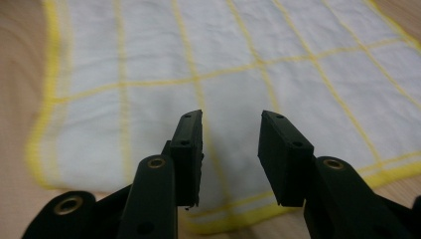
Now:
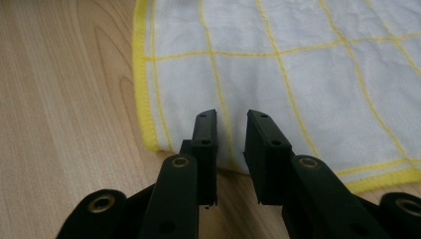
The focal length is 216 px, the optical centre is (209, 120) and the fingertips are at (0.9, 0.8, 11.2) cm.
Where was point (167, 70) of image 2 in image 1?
[77, 106]
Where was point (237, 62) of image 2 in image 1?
[151, 91]
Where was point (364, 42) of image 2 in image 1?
[280, 63]
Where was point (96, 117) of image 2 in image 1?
out of view
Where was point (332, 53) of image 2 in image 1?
[248, 76]
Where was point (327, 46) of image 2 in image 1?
[244, 68]
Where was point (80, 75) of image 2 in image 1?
out of view
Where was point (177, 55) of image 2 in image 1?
[89, 90]
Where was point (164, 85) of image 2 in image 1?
[72, 122]
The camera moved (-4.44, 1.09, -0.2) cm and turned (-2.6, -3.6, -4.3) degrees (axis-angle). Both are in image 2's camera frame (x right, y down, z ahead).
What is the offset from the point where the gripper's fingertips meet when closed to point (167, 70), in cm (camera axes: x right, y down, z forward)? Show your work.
Same point in image 1: (77, 106)
Lens distortion: small
Corrected for the turn = (77, 106) rotated by (2.6, 3.6, 4.3) degrees = (96, 88)
Parallax in x = 96 − 167 = -71 px
Pixels from centre = 96 − 209 = -113 px
Depth = (focal length × move right − pixels from centre × move ahead) / parallax = (216 × (-4.44) − (-113) × (-0.2)) / (-71) = (-959.04 − 22.6) / (-71) = -981.64 / (-71) = 13.8 cm
Right of the camera = (x − centre x) × depth / focal length = (167 − 209) × 13.8 / 216 = -2.7 cm
Down from the camera = (y − centre y) × depth / focal length = (70 − 120) × 13.8 / 216 = -3.2 cm
From the fingertips = (right, down, depth) − fingertips = (-2.7, -3.2, 13.8) − (0.9, 0.8, 11.2) = (-3.6, -4.0, 2.6) cm
Between the fingers? no
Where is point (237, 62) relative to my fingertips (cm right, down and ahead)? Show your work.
Same point in image 1: (151, 91)
Lens distortion: small
Corrected for the turn = (151, 91) rotated by (2.6, 3.6, 4.3) degrees = (168, 78)
Parallax in x = 168 − 237 = -69 px
Pixels from centre = 168 − 209 = -41 px
Depth = (focal length × move right − pixels from centre × move ahead) / parallax = (216 × (-4.44) − (-41) × (-0.2)) / (-69) = (-959.04 − 8.2) / (-69) = -967.24 / (-69) = 14.0 cm
Right of the camera = (x − centre x) × depth / focal length = (237 − 209) × 14.0 / 216 = 1.8 cm
Down from the camera = (y − centre y) × depth / focal length = (62 − 120) × 14.0 / 216 = -3.8 cm
From the fingertips = (right, down, depth) − fingertips = (1.8, -3.8, 14.0) − (0.9, 0.8, 11.2) = (0.9, -4.6, 2.8) cm
Between the fingers? no
